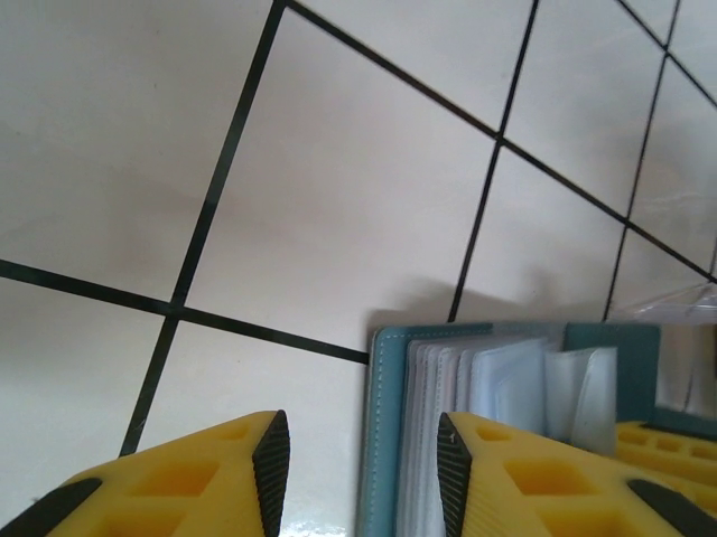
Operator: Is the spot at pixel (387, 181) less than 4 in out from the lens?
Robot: No.
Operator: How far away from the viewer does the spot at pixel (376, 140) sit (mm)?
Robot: Approximately 154 mm.
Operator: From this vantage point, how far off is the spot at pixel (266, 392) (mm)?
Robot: Approximately 139 mm.
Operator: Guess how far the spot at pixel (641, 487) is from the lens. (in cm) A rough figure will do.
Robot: Approximately 6 cm.
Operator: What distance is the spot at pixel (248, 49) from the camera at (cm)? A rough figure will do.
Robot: Approximately 13 cm.
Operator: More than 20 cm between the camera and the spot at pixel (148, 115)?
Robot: No.
